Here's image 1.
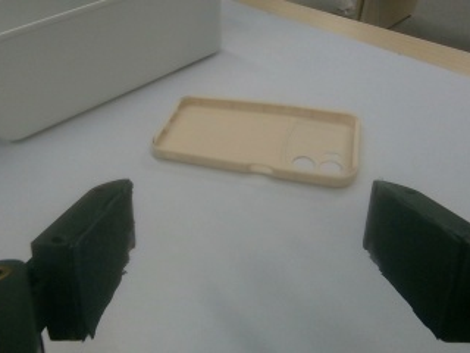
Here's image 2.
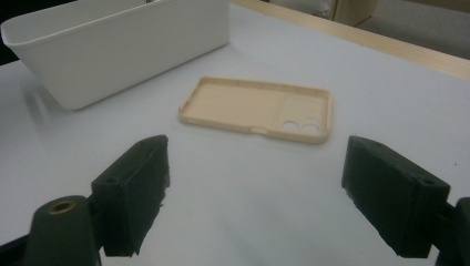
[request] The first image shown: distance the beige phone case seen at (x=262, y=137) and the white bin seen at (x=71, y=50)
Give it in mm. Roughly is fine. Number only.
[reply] 186
